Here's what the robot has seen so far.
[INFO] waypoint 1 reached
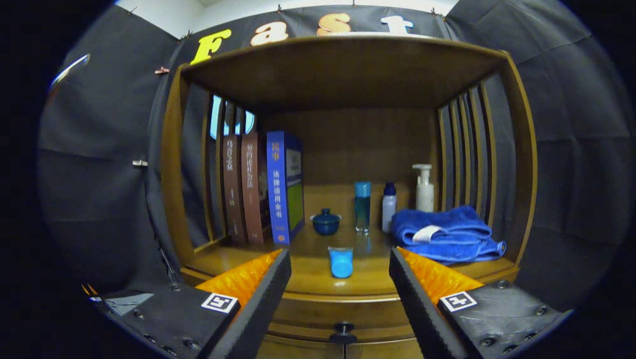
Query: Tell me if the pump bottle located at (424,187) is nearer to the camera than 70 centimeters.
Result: yep
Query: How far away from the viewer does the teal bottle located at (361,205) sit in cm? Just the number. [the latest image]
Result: 46.6
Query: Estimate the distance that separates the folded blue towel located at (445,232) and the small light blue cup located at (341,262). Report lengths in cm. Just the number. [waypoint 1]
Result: 16.7
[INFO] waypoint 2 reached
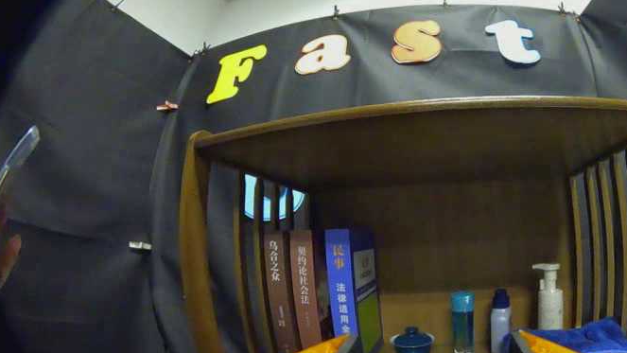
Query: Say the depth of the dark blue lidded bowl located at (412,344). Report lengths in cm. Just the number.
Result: 39.8
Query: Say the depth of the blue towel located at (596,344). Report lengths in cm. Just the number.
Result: 18.7
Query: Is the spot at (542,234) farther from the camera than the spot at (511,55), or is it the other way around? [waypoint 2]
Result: spot at (511,55)
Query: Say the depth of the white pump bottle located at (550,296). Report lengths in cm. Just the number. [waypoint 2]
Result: 34.1
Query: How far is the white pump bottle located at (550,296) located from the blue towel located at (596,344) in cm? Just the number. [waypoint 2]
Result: 16.4
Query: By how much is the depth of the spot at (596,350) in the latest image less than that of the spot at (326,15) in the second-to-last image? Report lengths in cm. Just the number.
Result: 68.0
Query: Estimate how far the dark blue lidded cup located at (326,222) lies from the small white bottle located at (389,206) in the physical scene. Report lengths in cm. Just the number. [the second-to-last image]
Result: 14.8
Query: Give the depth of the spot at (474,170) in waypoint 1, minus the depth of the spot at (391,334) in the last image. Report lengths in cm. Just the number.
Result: -17.4
